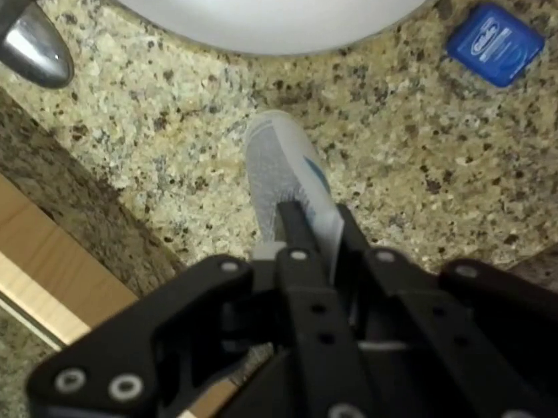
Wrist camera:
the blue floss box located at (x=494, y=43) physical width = 5 cm
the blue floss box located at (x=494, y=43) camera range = 32 cm
